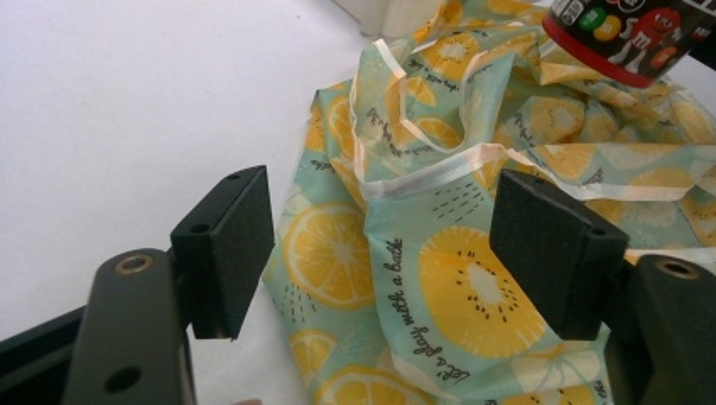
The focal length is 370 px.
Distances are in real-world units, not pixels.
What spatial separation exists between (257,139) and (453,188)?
0.416 feet

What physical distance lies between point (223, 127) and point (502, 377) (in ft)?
0.607

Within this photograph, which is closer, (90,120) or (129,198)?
(129,198)

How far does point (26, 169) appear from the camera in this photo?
172mm

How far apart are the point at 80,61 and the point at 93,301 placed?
0.224 metres

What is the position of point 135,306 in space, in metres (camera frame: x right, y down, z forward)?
(-0.037, 0.017, 0.060)

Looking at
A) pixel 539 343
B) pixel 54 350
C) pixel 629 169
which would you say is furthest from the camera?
pixel 629 169

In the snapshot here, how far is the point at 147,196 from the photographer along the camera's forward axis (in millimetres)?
177

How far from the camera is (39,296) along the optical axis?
0.143m

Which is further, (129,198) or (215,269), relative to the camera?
(129,198)

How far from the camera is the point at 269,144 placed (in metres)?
0.211

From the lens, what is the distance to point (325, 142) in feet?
0.637

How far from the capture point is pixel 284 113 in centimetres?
22.7

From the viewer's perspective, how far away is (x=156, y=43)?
0.241 metres

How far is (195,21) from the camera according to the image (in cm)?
26.3

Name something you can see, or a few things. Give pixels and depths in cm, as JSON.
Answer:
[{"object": "lemon-printed fabric bag", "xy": [439, 279], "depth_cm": 12.4}]

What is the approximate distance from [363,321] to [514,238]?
0.251 feet

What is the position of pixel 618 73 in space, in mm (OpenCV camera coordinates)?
(121, -60, 168)
